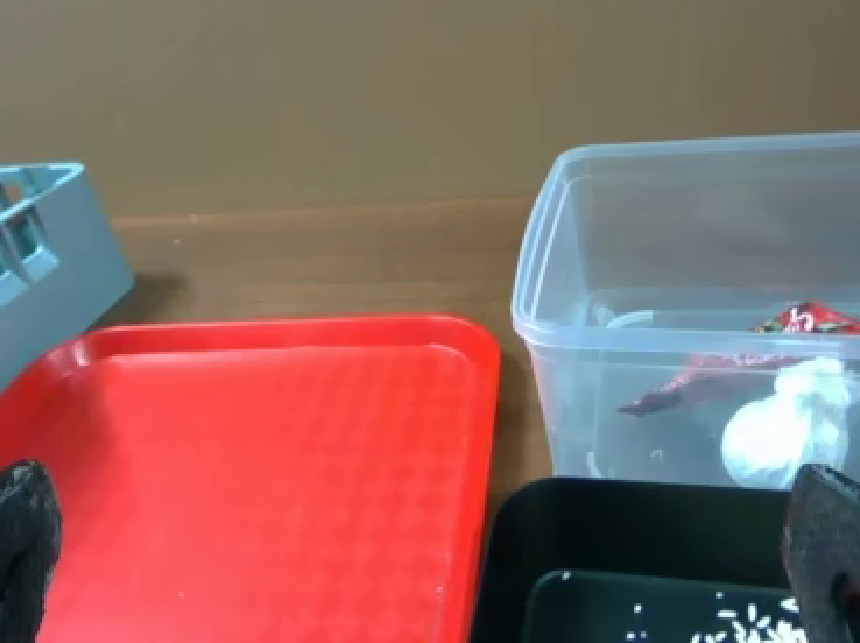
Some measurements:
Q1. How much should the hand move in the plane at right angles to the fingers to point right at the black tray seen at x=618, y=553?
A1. 8 cm to the right / 17 cm down

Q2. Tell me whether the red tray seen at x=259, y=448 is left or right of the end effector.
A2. left

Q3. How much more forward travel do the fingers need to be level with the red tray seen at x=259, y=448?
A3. roughly 24 cm

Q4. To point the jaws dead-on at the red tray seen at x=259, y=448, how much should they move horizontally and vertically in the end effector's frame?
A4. 9 cm to the left / 20 cm down

